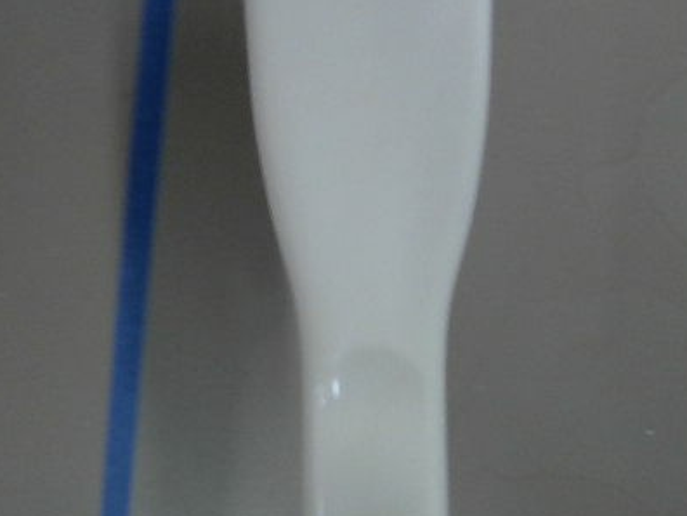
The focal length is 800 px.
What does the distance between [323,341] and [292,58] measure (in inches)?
1.71

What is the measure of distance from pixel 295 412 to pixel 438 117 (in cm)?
18.7

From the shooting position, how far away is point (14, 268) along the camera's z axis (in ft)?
0.876

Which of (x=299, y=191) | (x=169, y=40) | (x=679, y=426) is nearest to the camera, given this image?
(x=299, y=191)

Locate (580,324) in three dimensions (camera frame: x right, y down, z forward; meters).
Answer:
(0.088, 0.025, 0.307)

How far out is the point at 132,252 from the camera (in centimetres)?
27.2

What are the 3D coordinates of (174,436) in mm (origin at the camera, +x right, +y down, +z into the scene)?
(-61, 64, 288)

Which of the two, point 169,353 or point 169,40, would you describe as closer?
point 169,40

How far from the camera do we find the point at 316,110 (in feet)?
0.401

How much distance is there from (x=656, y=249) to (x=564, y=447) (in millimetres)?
83

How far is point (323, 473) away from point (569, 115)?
204 mm

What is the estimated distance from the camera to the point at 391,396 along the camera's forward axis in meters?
0.124

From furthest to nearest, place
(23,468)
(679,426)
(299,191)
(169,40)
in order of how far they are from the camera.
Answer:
(679,426) → (23,468) → (169,40) → (299,191)

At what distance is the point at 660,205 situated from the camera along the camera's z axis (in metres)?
0.303

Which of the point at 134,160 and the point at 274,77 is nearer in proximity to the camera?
the point at 274,77

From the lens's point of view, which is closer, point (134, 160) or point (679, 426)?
point (134, 160)

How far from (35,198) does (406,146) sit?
0.179 meters

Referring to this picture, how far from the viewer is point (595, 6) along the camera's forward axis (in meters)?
0.284

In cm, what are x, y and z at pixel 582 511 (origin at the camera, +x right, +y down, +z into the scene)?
(9.3, 9.9, 32.3)

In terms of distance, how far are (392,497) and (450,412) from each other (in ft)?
0.608

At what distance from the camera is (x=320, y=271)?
0.122 meters

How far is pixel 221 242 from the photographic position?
0.908 feet

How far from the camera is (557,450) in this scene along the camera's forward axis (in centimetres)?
31.6
